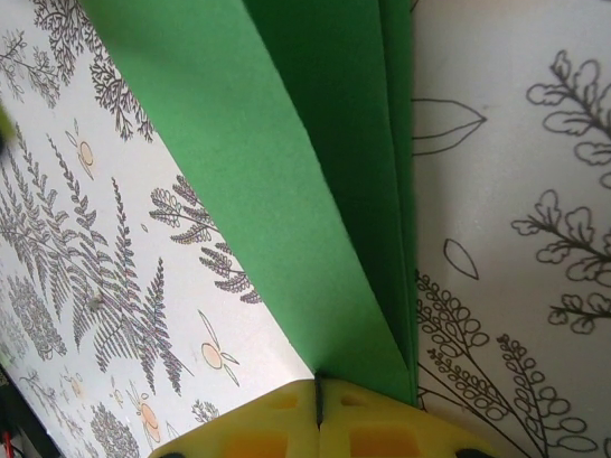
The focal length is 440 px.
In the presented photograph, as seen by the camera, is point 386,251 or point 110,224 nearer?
point 386,251

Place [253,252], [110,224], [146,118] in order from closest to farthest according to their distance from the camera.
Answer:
[253,252] < [146,118] < [110,224]

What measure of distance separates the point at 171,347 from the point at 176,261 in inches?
1.34

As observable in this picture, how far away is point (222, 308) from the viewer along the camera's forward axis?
4.37 inches

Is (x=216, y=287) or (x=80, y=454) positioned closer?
(x=216, y=287)

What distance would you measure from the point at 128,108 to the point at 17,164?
4.01 inches

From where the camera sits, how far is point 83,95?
0.127m

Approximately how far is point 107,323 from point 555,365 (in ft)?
0.508

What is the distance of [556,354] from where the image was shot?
2.32 inches

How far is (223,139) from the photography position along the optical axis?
0.250 ft

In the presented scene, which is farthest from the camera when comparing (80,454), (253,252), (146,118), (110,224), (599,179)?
(80,454)

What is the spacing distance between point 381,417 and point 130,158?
92mm

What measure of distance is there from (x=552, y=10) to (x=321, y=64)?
29 mm

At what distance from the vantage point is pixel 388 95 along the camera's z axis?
62 millimetres

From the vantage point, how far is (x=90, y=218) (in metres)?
0.149

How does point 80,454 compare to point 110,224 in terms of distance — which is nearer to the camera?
point 110,224

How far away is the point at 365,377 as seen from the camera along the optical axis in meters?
0.082

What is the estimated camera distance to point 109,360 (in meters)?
0.178

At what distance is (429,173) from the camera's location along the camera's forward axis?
6.4cm

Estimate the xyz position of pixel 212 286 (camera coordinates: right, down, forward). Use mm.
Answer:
(-24, 14, 111)

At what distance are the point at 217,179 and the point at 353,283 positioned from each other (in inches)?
1.27

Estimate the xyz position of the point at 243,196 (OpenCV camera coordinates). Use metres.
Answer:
(-0.011, -0.006, 0.080)

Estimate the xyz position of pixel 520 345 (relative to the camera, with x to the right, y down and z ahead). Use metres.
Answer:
(0.031, 0.017, 0.062)
